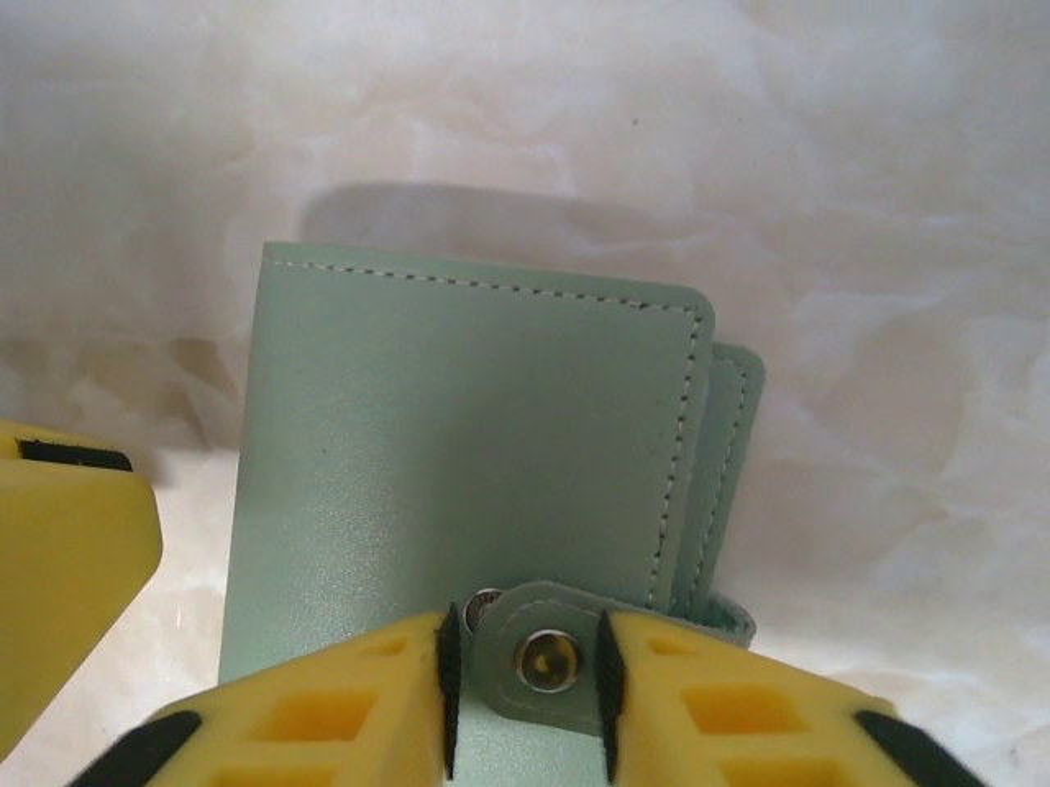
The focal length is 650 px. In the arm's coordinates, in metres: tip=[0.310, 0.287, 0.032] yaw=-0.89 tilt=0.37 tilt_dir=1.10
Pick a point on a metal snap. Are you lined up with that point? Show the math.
Metal snap: at (548, 655)
Spot straight below the gripper: (529, 644)
Offset right in the picture ≈ 0.002 m
Offset up in the picture ≈ -0.002 m
Picture right, in the arm's axes = (cos(yaw), sin(yaw)) = (cos(-0.89), sin(-0.89)) = (0.629, -0.777)
Picture up, in the arm's axes = (-sin(yaw), cos(yaw)) = (0.777, 0.629)
Move = offset right * picture right + offset up * picture up = 0.002 * (0.629, -0.777) + (-0.002) * (0.777, 0.629) = (0.000, -0.003) m
Target = tip + move = (0.310, 0.287) + (0.000, -0.003) = (0.310, 0.284) m
Length of the move = sqrt(0.000^2 + (-0.003)^2) = 0.003 m
Lined up (within 0.02 m)? 0.003 < 0.02, so yes
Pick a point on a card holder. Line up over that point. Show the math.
Card holder: at (468, 427)
Spot straight below the gripper: (529, 644)
Offset right in the picture ≈ -0.010 m
Offset up in the picture ≈ 0.031 m
Picture right, in the arm's axes = (cos(yaw), sin(yaw)) = (cos(-0.89), sin(-0.89)) = (0.629, -0.777)
Picture up, in the arm's axes = (-sin(yaw), cos(yaw)) = (0.777, 0.629)
Move = offset right * picture right + offset up * picture up = -0.010 * (0.629, -0.777) + 0.031 * (0.777, 0.629) = (0.018, 0.027) m
Target = tip + move = (0.310, 0.287) + (0.018, 0.027) = (0.328, 0.314) m
Length of the move = sqrt(0.018^2 + 0.027^2) = 0.032 m
Lined up to begin with (within 0.02 m)? 0.032 >= 0.02, so no
